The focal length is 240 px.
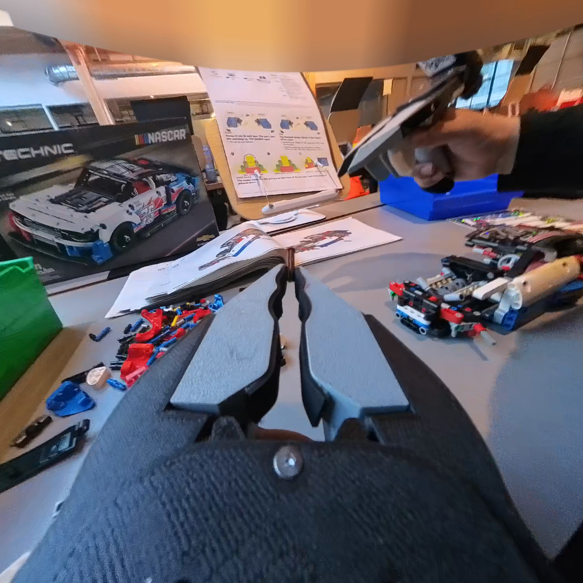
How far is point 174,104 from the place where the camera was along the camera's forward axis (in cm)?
132.1

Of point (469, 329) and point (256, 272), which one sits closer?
point (469, 329)

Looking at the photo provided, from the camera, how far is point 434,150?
0.303m

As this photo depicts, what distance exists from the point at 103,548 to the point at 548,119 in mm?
439

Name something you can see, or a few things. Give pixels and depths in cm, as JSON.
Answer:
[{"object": "open instruction booklet", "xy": [220, 265], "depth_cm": 38.2}, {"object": "grey table", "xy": [520, 394], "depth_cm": 18.2}, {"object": "half-built car", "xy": [479, 296], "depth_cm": 22.0}, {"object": "thin dark brown pin", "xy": [289, 256], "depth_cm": 14.9}]

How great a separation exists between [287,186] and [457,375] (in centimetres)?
52.0

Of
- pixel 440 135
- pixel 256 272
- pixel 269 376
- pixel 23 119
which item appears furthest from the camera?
pixel 23 119

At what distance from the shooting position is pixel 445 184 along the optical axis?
0.327 metres

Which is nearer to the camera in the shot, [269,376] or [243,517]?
[243,517]

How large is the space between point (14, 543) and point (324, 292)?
233mm

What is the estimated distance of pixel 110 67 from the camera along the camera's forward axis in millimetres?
4811

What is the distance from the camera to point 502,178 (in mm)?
306

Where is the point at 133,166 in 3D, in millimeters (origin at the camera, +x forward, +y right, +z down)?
(489, -316, -249)

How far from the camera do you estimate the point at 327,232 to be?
56.8 centimetres

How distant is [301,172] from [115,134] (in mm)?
383

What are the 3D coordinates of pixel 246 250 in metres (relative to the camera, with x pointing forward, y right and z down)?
(0.423, -0.078, -0.070)

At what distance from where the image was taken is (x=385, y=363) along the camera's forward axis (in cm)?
7.6

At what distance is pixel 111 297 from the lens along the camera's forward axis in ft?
1.391
